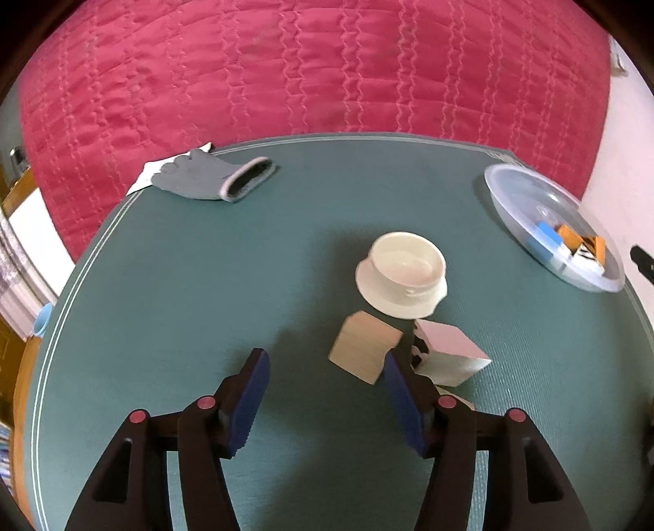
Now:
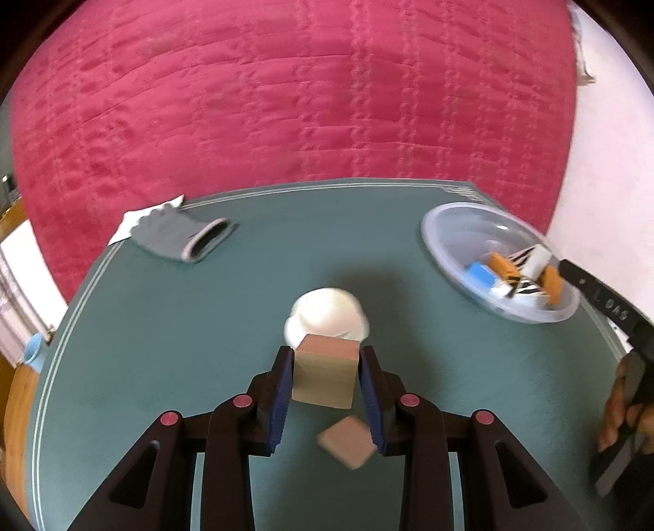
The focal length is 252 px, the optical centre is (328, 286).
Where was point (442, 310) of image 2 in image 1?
[511, 267]
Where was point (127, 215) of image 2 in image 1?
[147, 165]
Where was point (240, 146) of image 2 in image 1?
[278, 93]
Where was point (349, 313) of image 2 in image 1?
[433, 256]
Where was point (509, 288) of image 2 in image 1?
[569, 252]
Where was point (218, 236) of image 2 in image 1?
[259, 177]
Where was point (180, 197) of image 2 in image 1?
[208, 144]
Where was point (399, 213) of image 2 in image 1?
[451, 169]
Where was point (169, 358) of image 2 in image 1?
[202, 309]
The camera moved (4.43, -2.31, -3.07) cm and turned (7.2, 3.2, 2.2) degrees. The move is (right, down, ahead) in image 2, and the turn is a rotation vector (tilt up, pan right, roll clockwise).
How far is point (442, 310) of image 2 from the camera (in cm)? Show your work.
Match in image 1: (511, 267)
Lens distortion: too large to triangulate
Estimated depth ≈ 22.2 cm
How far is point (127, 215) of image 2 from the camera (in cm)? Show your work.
Match in image 1: (147, 165)
Lens distortion: too large to triangulate
Estimated depth ≈ 38.1 cm
